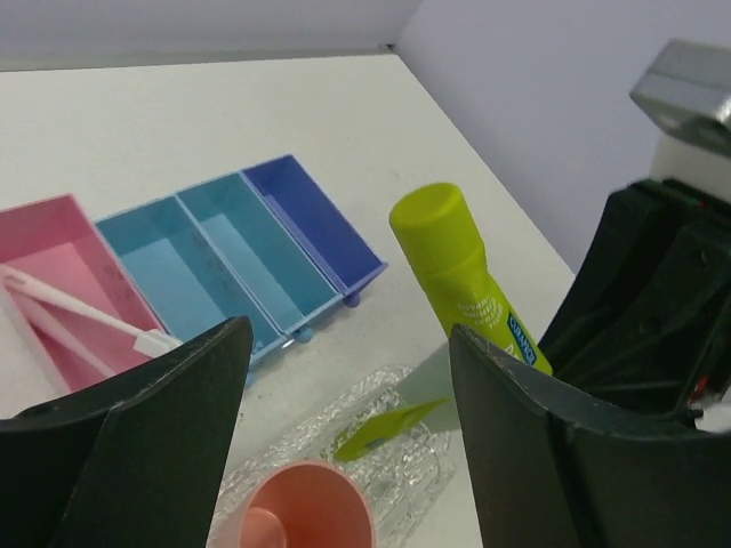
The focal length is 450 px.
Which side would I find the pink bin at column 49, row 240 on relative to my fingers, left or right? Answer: left
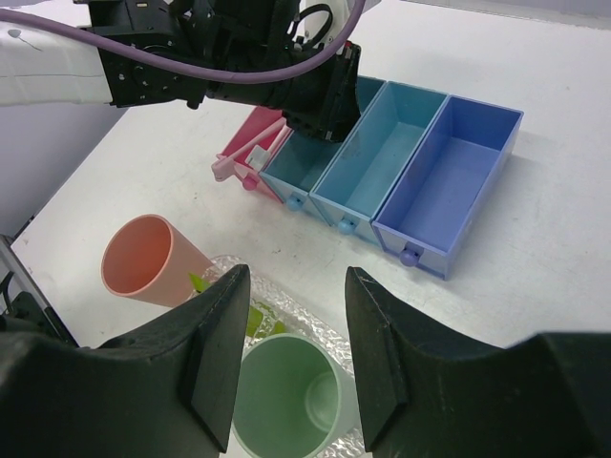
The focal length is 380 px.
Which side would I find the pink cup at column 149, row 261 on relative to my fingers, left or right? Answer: left
